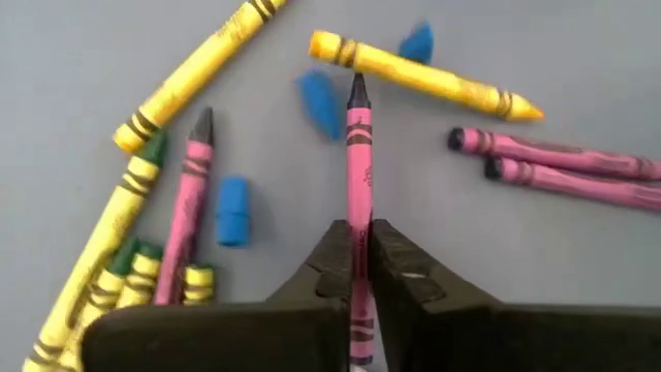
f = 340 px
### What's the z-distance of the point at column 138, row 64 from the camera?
12.5 cm

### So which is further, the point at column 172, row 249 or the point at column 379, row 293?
the point at column 172, row 249

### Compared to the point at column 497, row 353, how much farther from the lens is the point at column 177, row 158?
8.1 cm

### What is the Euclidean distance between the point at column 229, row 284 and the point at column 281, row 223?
2.8 cm

